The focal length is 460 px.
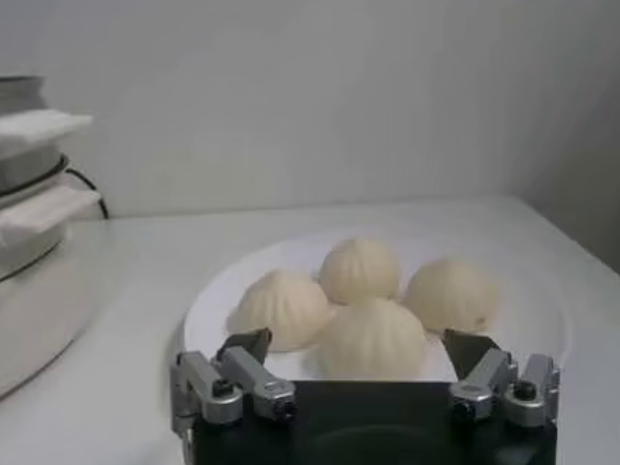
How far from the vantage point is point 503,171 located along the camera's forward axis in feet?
2.335

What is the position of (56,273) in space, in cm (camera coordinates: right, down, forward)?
(-20.8, 3.4, 39.2)

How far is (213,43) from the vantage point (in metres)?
0.632

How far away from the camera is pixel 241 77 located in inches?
25.46

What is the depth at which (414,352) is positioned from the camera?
1.035 ft

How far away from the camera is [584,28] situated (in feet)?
2.081

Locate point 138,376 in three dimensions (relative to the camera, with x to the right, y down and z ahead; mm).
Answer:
(-132, 112, 364)

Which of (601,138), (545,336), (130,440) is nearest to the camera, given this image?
(130,440)

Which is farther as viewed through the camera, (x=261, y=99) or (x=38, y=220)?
(x=261, y=99)

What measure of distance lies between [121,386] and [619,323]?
41.9 cm

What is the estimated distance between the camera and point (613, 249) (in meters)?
0.777

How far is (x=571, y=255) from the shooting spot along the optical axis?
52.0 centimetres

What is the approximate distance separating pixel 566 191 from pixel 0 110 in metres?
0.749

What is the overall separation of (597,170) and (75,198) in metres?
0.738

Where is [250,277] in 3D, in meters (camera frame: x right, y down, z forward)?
(-0.058, 0.044, 0.458)

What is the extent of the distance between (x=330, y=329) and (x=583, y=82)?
1.924 feet

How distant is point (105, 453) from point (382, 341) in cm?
19.0

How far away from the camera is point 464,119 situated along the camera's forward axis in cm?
67.8

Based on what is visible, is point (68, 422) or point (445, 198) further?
point (445, 198)

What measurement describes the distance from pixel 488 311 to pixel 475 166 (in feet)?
1.313

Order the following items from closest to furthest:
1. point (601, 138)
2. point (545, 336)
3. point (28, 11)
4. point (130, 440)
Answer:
1. point (130, 440)
2. point (545, 336)
3. point (28, 11)
4. point (601, 138)

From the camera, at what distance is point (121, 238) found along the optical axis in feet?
2.096

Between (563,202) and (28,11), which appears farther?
(563,202)
